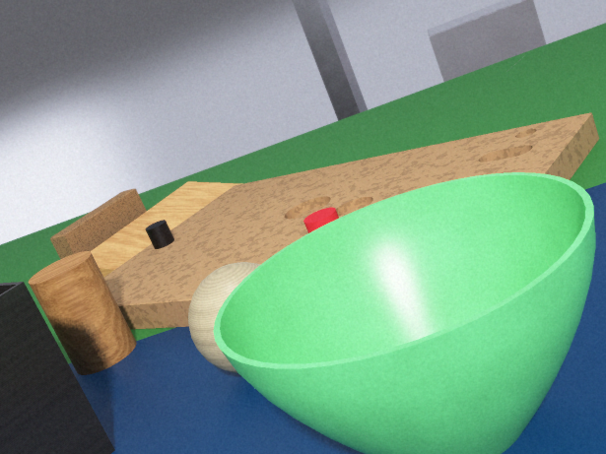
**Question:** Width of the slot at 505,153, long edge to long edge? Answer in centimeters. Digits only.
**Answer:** 1.3

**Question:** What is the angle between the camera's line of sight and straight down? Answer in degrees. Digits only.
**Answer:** 73

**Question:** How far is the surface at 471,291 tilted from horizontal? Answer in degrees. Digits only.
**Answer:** 57

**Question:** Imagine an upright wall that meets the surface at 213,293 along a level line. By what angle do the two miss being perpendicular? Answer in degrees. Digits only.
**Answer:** 36

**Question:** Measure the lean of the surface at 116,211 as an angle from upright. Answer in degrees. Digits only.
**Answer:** 0

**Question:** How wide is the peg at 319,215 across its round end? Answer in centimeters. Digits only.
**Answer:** 1.4

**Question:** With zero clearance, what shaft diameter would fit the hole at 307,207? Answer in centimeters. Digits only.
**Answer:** 2.4

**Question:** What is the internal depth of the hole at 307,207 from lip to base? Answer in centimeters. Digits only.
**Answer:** 0.5

